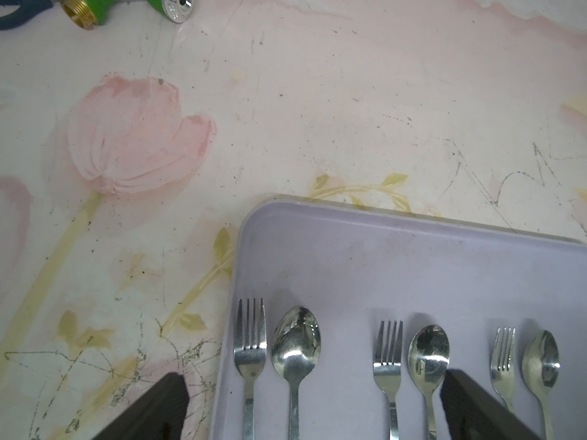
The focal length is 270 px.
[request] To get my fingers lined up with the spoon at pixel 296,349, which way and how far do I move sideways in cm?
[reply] 1.4 cm to the left
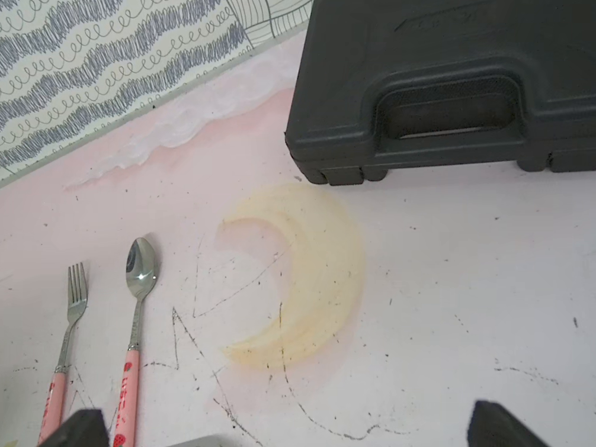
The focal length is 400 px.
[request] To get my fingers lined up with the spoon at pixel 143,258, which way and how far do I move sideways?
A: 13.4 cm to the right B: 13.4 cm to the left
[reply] B
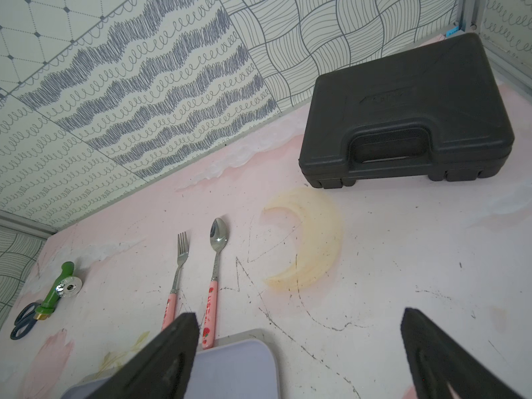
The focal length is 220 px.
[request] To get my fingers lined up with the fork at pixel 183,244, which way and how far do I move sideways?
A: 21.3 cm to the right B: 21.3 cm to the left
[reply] B
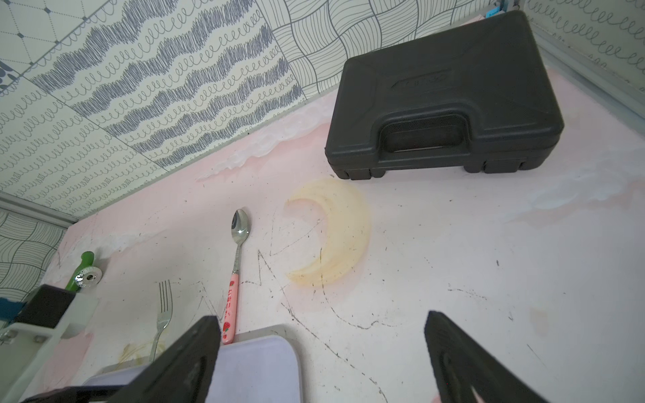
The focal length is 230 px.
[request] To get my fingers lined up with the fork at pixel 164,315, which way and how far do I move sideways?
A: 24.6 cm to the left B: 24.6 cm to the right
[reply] A
